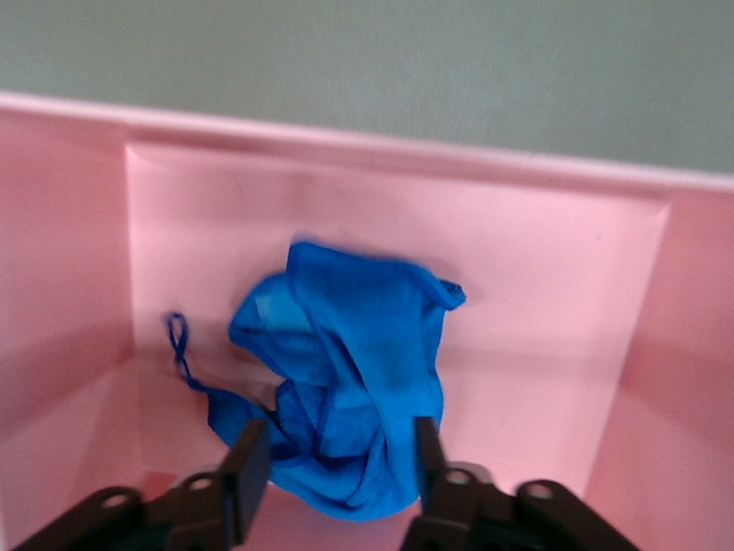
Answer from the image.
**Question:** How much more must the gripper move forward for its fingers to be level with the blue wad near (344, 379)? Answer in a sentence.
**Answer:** Ignoring sideways offset, the blue wad near (344, 379) is ahead of the fingertips along the gripper's axis by 7.9 cm.

